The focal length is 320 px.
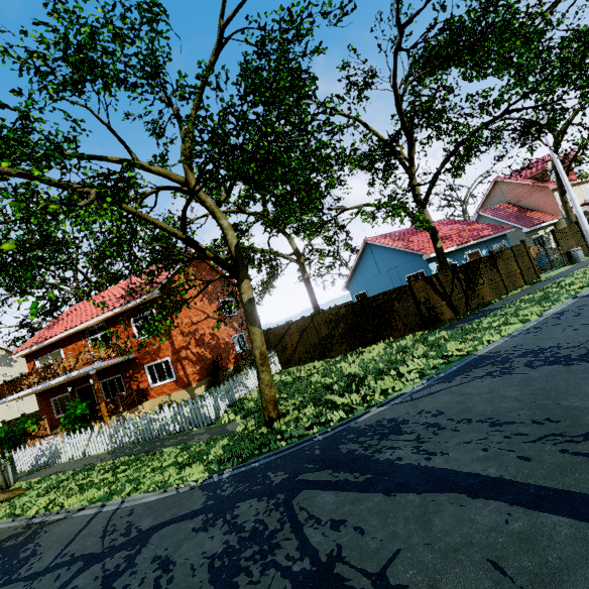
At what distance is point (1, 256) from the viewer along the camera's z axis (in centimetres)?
1282

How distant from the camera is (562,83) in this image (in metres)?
14.6

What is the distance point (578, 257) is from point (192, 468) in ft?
85.7

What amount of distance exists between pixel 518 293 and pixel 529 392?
44.6 feet

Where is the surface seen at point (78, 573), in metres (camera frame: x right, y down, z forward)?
(-3.63, 4.67, 5.32)

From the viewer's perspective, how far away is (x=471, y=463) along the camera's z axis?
4777mm

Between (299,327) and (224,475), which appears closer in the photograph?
(224,475)

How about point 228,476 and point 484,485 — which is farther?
point 228,476

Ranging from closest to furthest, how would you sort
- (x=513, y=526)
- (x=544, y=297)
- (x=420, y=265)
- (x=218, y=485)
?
(x=513, y=526)
(x=218, y=485)
(x=544, y=297)
(x=420, y=265)

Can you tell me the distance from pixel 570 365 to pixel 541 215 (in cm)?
3149

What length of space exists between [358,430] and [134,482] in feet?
20.6

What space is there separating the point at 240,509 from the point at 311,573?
2258mm

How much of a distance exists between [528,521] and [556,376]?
427cm

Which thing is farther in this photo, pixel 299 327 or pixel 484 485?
pixel 299 327

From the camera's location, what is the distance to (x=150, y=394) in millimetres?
19468

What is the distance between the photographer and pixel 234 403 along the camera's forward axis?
13239 millimetres

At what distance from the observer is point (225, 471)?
746 cm

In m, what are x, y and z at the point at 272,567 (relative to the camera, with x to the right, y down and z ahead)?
(-0.28, 3.39, 4.02)

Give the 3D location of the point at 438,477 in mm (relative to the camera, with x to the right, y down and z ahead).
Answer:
(2049, 2625, 4704)

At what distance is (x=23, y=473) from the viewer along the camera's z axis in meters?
14.9

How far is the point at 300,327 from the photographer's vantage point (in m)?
18.1

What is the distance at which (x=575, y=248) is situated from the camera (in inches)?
864

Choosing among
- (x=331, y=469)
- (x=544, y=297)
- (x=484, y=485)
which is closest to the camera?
(x=484, y=485)
